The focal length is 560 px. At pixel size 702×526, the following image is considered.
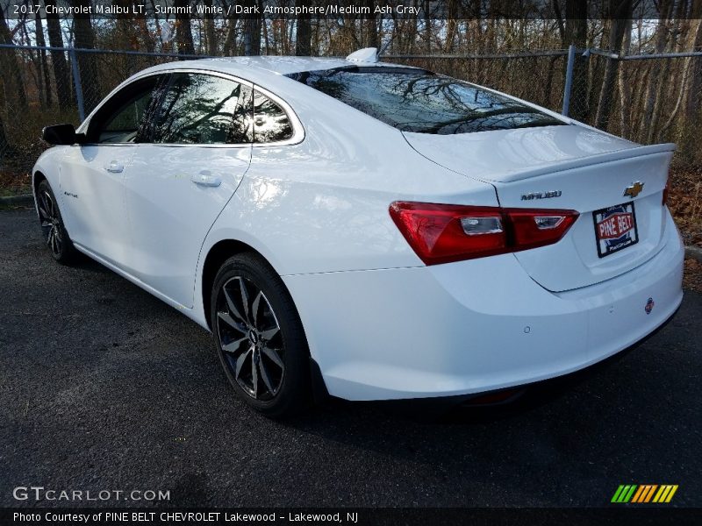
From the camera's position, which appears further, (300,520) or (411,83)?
(411,83)

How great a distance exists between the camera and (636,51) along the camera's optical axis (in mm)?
12328

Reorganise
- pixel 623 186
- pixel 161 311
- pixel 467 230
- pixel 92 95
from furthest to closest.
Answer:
pixel 92 95, pixel 161 311, pixel 623 186, pixel 467 230

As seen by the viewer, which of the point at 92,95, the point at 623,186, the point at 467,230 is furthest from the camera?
the point at 92,95

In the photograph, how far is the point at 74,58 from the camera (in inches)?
328

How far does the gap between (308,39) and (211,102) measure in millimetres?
10839

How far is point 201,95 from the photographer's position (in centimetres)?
306

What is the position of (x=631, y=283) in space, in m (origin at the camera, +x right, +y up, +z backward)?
(1.07, -0.08, -2.16)

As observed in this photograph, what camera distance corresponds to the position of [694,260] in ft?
15.5

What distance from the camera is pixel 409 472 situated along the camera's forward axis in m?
2.26

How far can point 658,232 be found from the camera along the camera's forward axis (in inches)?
97.1

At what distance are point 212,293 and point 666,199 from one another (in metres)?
2.18

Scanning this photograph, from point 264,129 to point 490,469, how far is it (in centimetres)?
177

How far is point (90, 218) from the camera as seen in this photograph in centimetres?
384

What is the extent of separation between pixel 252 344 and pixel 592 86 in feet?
25.0

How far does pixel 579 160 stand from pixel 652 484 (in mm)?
1281

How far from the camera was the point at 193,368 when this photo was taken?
121 inches

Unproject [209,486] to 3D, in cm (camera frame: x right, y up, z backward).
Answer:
(-55, -86, -219)

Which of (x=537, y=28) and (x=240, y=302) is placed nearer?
(x=240, y=302)

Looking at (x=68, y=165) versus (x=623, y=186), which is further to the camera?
(x=68, y=165)

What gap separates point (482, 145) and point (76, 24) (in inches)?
565

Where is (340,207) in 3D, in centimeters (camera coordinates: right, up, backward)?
(-4, 20, -207)

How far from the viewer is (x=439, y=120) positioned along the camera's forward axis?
8.01 feet
